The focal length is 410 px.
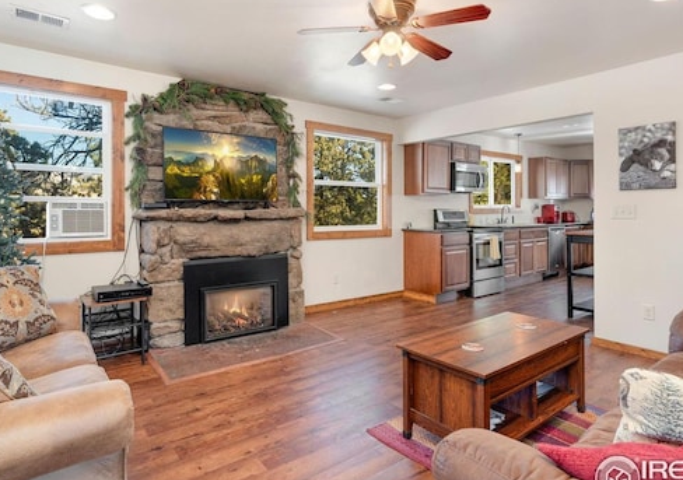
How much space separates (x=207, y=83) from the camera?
3.85m

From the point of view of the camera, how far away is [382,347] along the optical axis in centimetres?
363

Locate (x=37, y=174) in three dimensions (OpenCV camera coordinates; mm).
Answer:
(-2507, -541, 3189)

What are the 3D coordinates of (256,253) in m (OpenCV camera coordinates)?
(-0.86, 0.14, 4.08)

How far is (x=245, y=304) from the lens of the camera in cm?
399

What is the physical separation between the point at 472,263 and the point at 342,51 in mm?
3653

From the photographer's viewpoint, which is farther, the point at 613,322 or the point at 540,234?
the point at 540,234

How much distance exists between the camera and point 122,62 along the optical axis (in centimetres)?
334

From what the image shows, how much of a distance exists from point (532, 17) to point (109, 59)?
10.6 ft

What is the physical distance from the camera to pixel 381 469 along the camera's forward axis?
191 centimetres

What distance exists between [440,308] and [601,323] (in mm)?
1718

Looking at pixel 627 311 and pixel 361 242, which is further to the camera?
pixel 361 242

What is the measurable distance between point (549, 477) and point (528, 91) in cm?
420

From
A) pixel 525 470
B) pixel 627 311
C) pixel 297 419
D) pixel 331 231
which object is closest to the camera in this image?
pixel 525 470

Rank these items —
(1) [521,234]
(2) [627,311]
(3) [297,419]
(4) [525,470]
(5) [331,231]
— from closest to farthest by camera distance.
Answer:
(4) [525,470]
(3) [297,419]
(2) [627,311]
(5) [331,231]
(1) [521,234]

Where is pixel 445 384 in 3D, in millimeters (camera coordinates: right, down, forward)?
(499, 695, 2017)

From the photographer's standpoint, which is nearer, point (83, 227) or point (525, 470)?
point (525, 470)

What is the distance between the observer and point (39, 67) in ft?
10.1

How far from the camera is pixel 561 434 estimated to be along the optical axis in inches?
88.0

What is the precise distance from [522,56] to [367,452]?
314 cm

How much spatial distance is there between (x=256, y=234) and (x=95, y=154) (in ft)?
5.28

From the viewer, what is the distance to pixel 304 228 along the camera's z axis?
476 centimetres

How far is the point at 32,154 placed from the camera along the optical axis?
3.17m
